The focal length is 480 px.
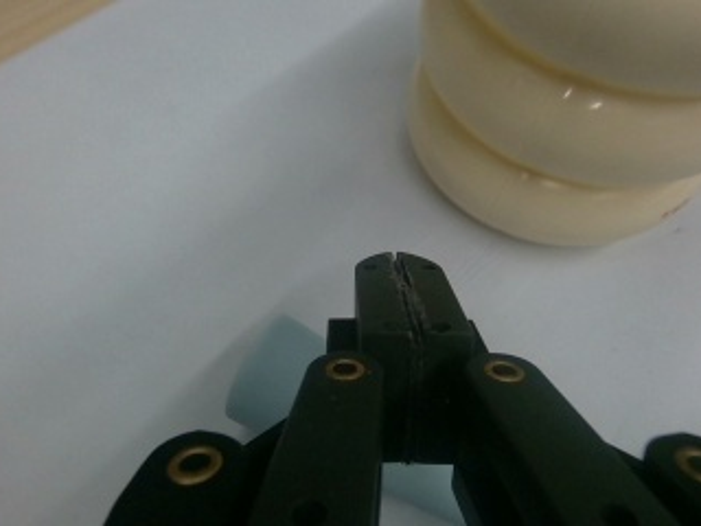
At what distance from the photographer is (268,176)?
0.174m

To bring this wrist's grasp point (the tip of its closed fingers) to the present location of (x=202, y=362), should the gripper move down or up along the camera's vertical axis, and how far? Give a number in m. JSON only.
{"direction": "down", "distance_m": 0.023}

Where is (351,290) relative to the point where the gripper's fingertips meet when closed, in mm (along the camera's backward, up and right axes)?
(-42, -1, -10)

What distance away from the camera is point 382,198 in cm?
17.0

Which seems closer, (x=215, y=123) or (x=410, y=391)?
(x=410, y=391)

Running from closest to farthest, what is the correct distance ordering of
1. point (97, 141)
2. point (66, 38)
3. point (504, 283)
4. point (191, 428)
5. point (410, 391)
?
point (410, 391) < point (191, 428) < point (504, 283) < point (97, 141) < point (66, 38)

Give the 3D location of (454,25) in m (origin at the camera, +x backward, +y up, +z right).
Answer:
(-0.118, 0.060, 0.026)

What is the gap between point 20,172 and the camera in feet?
0.572

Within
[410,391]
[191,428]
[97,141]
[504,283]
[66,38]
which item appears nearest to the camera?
[410,391]

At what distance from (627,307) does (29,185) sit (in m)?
0.212

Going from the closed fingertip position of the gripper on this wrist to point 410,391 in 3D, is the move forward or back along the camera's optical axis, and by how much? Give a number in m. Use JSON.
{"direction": "back", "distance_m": 0.037}

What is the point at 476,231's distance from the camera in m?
0.165

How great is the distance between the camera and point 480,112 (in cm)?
12.3

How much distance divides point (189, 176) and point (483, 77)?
0.357ft

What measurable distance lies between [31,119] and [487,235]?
0.179 metres

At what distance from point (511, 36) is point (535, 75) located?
0.010 meters

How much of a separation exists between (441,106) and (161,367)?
4.55 inches

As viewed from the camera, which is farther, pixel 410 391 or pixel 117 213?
pixel 117 213

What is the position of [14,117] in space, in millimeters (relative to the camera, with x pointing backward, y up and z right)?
(-186, 57, -132)

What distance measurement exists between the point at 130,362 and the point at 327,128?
108 mm

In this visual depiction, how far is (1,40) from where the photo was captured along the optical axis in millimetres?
235

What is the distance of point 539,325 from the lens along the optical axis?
0.150 metres

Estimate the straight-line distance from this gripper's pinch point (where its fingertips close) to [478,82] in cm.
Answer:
5.7

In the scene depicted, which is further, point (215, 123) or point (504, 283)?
point (215, 123)

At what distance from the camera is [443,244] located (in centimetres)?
16.3

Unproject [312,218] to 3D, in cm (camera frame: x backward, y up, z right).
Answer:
(-16.7, 1.6, -1.3)

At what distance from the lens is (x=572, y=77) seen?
0.103 m
